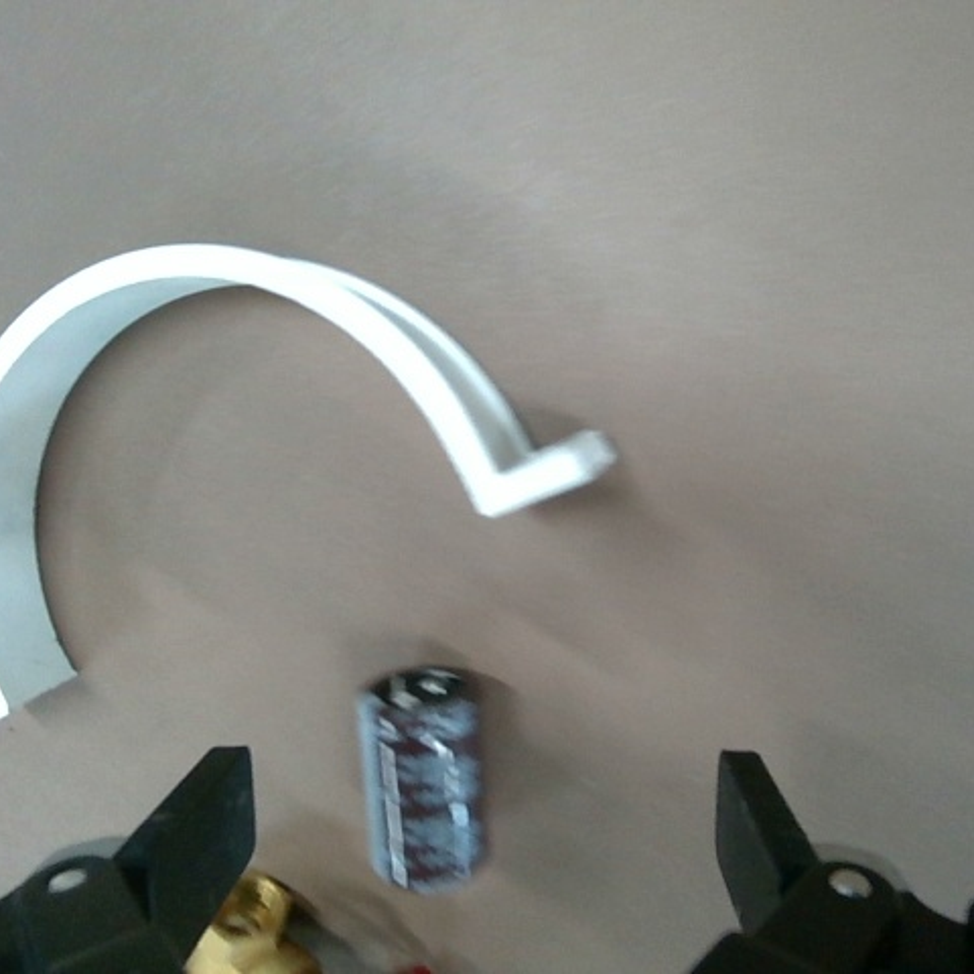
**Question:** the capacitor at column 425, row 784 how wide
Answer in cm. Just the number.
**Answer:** 3

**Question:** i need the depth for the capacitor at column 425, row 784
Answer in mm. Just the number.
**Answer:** 187

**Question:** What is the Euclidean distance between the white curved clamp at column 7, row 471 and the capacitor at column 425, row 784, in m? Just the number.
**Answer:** 0.14

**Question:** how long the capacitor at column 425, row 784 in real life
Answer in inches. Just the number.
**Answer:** 2

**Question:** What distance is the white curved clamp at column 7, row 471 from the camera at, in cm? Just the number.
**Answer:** 21

